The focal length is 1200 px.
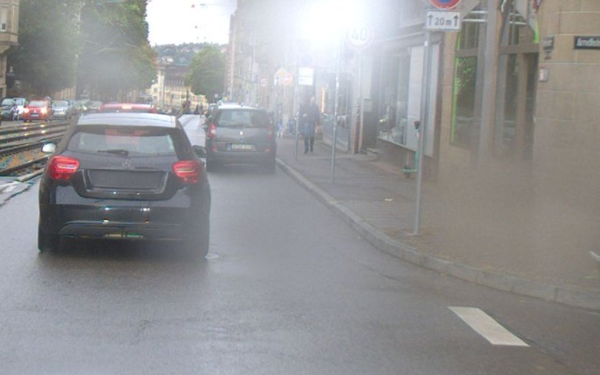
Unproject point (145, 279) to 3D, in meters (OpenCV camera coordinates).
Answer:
(-1.36, 0.77, 10.57)

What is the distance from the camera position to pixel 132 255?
457 inches

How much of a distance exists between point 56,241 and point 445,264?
12.5ft

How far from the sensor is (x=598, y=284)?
1051cm

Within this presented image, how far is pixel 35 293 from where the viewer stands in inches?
375

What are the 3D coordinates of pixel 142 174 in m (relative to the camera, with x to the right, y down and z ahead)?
(-1.53, -0.12, 11.54)

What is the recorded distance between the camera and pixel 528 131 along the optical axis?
770 inches

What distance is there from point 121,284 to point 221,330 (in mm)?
2235

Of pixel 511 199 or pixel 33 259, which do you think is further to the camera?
pixel 511 199

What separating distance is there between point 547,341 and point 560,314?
1.39 m

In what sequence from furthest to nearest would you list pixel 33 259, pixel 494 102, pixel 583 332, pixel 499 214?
pixel 494 102
pixel 499 214
pixel 33 259
pixel 583 332

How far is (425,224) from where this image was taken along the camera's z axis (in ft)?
51.5

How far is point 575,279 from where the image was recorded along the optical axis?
10871 mm

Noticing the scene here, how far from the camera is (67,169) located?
38.0 ft

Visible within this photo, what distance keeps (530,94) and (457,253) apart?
906 centimetres

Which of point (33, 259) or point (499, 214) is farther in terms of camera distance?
point (499, 214)

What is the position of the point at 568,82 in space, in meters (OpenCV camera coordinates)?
(3.77, -1.42, 17.29)

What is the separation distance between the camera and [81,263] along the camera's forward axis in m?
11.5

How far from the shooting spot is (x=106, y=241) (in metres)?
11.7

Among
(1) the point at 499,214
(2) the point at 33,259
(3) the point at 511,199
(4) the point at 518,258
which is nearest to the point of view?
(2) the point at 33,259

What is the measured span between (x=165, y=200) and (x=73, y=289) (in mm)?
1946

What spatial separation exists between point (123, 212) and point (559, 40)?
840cm

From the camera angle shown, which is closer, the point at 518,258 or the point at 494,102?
the point at 518,258
